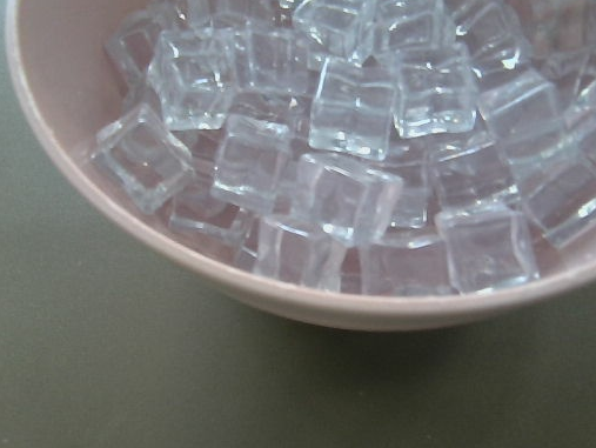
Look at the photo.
3D distance between the surface at [159, 405] and the surface at [531, 212] - 14.0 centimetres
distance camera to the surface at [59, 18] - 15.6 centimetres
3D dist the surface at [59, 18] to the surface at [575, 272] - 14.8 centimetres
